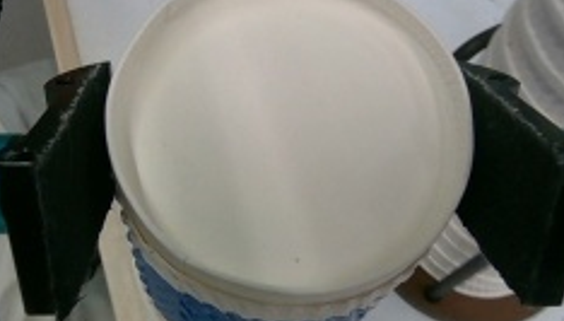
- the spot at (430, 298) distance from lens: 0.27 m
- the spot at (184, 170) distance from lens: 0.08 m
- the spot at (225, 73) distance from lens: 0.09 m
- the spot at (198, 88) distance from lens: 0.09 m
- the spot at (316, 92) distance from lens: 0.09 m
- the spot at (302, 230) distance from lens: 0.08 m
